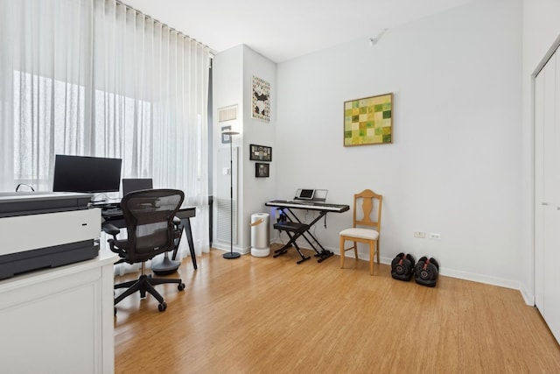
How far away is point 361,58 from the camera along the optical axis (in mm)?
3760

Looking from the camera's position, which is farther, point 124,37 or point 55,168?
point 124,37

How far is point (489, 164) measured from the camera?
289cm

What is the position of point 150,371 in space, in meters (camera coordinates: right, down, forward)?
(-0.81, 1.16, 1.61)

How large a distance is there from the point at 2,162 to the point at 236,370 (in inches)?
104

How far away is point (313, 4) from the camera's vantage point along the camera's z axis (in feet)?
10.1

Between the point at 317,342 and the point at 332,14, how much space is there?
362cm

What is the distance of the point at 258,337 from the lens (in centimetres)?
195

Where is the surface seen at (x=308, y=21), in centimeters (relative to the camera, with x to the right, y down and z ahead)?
(38, -219, 340)

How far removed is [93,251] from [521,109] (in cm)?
393

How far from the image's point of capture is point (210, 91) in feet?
14.2

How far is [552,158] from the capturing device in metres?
1.99

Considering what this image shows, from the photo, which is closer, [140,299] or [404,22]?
[140,299]

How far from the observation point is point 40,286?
105 cm

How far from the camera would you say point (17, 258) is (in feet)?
3.29

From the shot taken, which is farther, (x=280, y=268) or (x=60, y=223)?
(x=280, y=268)

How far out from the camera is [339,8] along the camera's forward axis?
3.13 meters

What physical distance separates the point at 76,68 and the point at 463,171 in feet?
14.6

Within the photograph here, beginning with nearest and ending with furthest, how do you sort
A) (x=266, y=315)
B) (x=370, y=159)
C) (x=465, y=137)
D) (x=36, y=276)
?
(x=36, y=276) < (x=266, y=315) < (x=465, y=137) < (x=370, y=159)

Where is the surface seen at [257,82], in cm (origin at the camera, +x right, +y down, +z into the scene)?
(-37, -172, 425)

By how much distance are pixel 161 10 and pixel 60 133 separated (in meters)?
1.89

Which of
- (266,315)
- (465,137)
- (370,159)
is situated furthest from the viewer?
(370,159)

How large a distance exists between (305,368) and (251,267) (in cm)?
191
